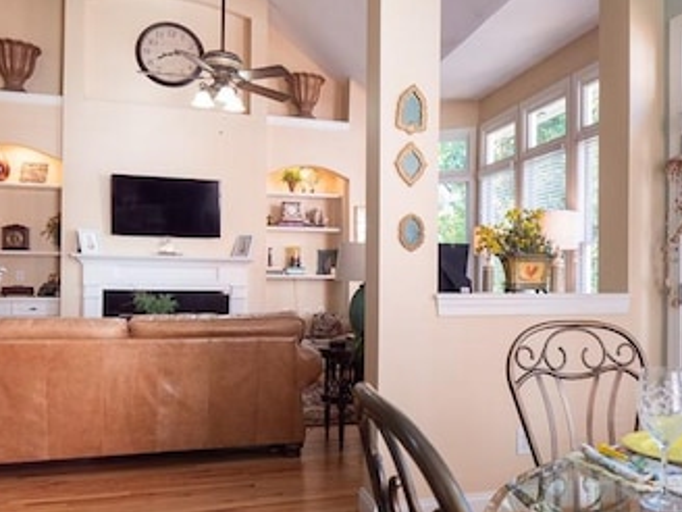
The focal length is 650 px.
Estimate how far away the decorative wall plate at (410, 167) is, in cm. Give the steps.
Endpoints: (397, 176), (422, 151)
True span ≈ 15.7 cm
Span in pixels = √((422 - 397)² + (176 - 151)²) = 35 px
Distance = focal length · true span / span in pixels = 650 · 15.7 / 35 = 291.6 cm
